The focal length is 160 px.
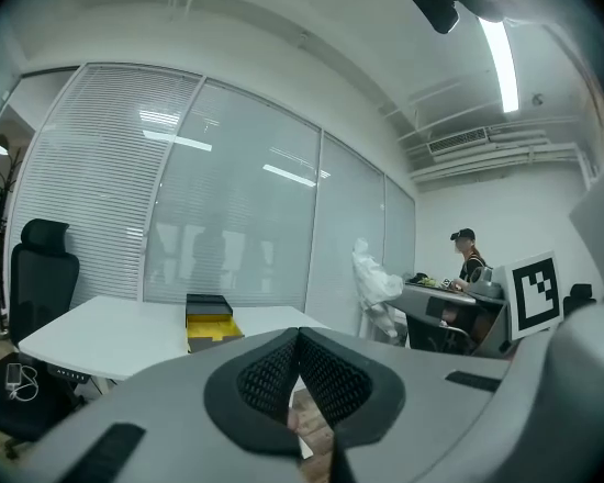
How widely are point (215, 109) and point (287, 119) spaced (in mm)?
565

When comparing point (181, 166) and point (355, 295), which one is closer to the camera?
point (181, 166)

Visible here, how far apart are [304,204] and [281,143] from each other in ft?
1.665

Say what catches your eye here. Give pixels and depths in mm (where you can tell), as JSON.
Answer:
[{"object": "box", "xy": [211, 319], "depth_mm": 609}, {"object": "person", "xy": [469, 268]}]

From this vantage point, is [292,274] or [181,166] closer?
[181,166]

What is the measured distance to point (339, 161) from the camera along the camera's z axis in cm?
150.2

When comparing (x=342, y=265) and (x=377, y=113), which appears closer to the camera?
(x=342, y=265)

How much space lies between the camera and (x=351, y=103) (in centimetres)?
170.4

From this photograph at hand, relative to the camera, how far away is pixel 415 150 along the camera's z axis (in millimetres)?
2433

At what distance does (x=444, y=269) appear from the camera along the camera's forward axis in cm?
209.7

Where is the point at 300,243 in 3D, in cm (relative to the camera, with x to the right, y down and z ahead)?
(-1.2, 1.2, 121.6)

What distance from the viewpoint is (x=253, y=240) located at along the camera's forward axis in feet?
3.363

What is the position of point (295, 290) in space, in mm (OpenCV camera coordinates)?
(-42, 358, 1178)

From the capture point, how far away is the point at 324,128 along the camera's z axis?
1393 millimetres

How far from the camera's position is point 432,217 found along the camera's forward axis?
7.739ft

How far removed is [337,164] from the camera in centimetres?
148.1

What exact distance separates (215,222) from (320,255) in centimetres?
79.9

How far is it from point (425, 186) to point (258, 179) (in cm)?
293.4
